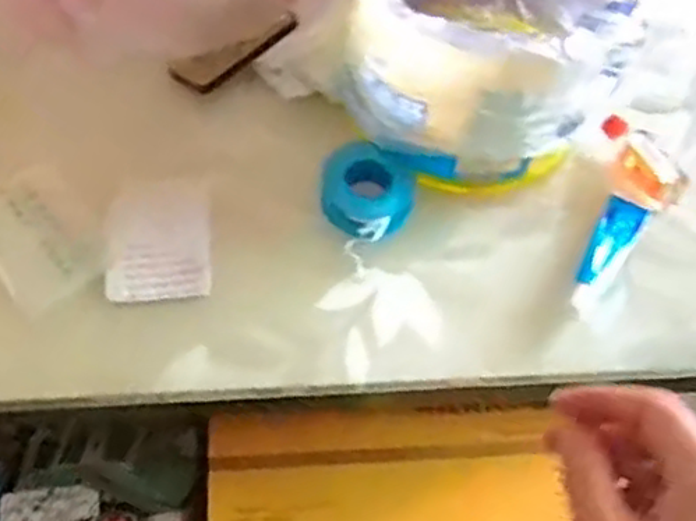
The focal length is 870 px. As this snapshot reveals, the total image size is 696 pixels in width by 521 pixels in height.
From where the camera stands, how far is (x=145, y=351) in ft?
1.450

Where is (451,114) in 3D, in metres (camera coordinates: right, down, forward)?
(0.053, -0.075, 0.447)

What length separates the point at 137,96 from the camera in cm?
51.9

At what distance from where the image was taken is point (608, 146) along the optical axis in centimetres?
51.5

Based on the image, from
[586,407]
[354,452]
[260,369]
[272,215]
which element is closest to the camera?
[586,407]

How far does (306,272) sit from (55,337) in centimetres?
13.5

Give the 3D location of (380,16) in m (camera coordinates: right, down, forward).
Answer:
(0.016, -0.125, 0.441)

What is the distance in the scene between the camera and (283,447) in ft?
1.902

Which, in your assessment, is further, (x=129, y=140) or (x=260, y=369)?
(x=129, y=140)

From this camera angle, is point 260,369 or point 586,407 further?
point 260,369

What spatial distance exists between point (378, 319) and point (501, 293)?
0.069 meters

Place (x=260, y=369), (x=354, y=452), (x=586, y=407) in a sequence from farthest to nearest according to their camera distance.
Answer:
1. (x=354, y=452)
2. (x=260, y=369)
3. (x=586, y=407)

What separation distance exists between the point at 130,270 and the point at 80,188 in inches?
2.56

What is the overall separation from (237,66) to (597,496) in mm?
333

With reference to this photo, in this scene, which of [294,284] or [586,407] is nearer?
[586,407]

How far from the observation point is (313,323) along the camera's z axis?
0.456 metres

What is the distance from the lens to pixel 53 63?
517 millimetres

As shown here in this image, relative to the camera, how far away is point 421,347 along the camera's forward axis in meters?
0.451

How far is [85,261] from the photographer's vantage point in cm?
46.7

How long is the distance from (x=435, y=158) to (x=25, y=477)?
14.95 inches

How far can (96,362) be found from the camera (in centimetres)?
43.7

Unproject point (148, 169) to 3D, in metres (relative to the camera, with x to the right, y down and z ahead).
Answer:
(-0.116, -0.053, 0.500)

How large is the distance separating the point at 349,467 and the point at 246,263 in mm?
192
